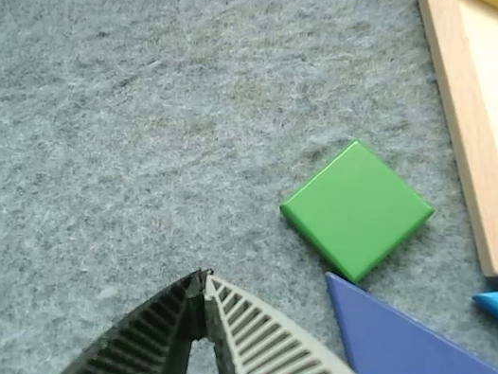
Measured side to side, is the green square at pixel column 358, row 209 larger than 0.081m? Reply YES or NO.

NO

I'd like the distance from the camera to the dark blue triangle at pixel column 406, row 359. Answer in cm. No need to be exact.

roughly 12cm

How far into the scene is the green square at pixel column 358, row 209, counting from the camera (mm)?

roughly 137mm

